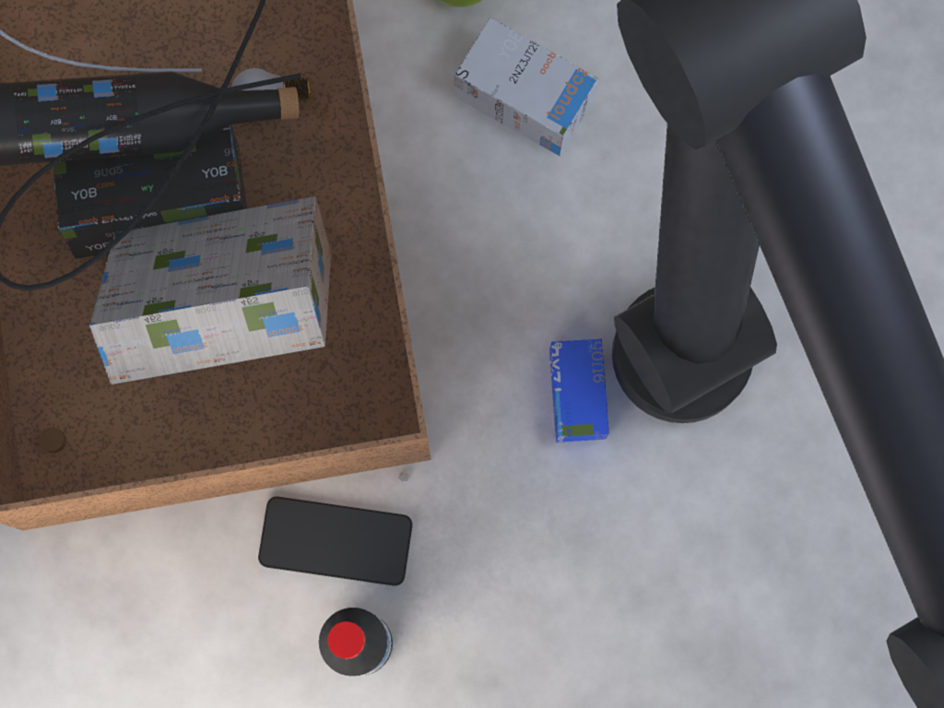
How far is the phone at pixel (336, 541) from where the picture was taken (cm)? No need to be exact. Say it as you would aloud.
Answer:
one hundred seventy-two centimetres
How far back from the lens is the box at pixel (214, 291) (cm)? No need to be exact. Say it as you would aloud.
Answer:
one hundred fifty-eight centimetres
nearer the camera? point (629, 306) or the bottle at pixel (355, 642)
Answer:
the bottle at pixel (355, 642)
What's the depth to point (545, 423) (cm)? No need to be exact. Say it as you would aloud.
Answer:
one hundred seventy-five centimetres
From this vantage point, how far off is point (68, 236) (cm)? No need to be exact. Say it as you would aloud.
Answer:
one hundred seventy centimetres
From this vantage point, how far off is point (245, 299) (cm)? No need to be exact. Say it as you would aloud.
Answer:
one hundred fifty-seven centimetres
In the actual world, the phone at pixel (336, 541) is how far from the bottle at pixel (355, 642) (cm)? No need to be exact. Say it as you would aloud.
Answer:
twenty-five centimetres
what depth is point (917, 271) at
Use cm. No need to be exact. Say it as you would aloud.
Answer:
one hundred seventy-seven centimetres
